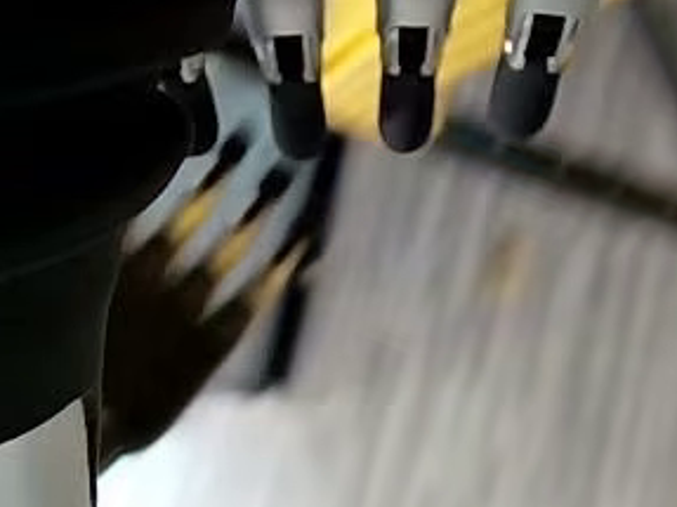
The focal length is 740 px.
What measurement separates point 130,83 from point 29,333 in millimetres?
25

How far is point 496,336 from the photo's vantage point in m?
1.070

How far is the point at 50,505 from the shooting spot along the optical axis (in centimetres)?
8.3

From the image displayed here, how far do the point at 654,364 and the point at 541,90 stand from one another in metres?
0.802

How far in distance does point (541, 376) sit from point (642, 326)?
0.155 metres

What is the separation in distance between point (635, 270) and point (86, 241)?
3.120 ft

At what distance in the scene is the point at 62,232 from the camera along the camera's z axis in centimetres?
6.1

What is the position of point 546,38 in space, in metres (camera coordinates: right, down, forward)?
(0.042, -0.043, 0.149)

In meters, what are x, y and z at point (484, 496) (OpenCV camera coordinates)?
(0.199, 0.331, 1.003)

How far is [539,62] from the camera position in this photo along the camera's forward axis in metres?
0.155

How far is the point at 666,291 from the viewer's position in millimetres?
886

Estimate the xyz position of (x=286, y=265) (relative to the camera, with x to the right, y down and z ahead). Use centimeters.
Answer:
(-1.9, 0.4, 27.5)

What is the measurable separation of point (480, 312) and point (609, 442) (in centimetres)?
28.2

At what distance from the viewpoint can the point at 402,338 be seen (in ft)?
3.996

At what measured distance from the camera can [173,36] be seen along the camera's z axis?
0.063 m

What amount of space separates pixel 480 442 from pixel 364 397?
263mm

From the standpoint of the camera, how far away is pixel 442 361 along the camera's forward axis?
113.3cm

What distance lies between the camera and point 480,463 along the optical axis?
1.027m
